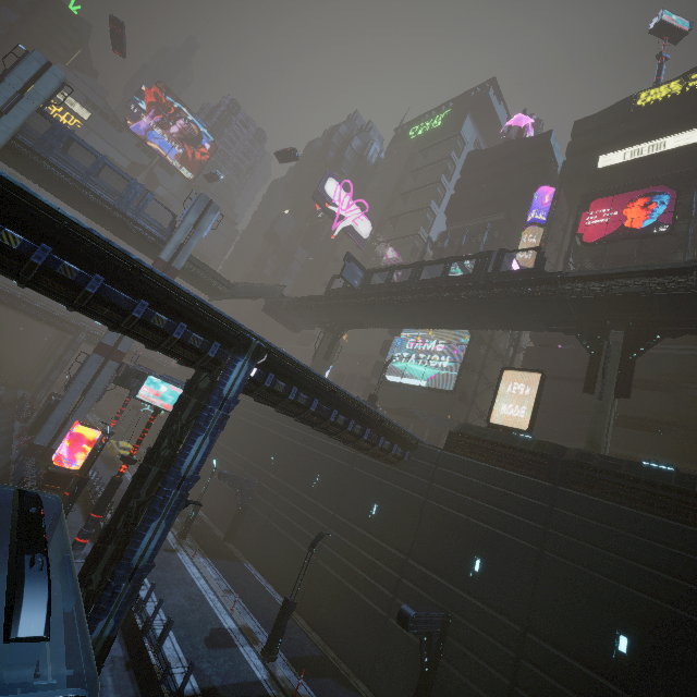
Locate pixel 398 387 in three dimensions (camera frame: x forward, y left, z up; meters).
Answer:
(40.59, -5.77, -4.50)

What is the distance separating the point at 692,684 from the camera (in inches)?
440

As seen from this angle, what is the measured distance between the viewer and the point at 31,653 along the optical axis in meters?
6.58

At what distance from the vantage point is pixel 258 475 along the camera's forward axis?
97.6ft

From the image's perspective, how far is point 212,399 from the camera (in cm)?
1270

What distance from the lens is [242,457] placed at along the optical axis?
3250cm

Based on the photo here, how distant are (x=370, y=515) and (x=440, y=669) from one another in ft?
25.1

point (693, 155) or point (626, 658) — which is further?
point (693, 155)

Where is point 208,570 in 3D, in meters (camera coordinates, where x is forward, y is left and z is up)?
(21.81, 8.76, -13.87)

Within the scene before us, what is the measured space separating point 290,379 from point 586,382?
57.8 ft

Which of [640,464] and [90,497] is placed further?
[90,497]

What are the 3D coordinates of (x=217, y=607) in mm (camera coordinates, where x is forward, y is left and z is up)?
(18141, 6831, -13464)

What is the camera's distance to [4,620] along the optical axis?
5543 millimetres

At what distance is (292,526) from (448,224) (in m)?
42.7

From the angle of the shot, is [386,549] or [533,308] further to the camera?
[533,308]

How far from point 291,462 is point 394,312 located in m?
16.0

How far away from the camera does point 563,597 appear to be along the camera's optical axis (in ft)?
46.2

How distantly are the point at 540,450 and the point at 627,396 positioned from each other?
6319 mm

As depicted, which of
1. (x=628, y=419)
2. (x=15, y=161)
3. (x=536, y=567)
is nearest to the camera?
(x=536, y=567)

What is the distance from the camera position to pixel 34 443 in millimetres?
27016

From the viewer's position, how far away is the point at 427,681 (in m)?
15.2

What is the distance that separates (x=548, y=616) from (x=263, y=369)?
15.4 m

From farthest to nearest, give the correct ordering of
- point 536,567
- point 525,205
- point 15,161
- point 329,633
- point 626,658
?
point 525,205
point 15,161
point 329,633
point 536,567
point 626,658
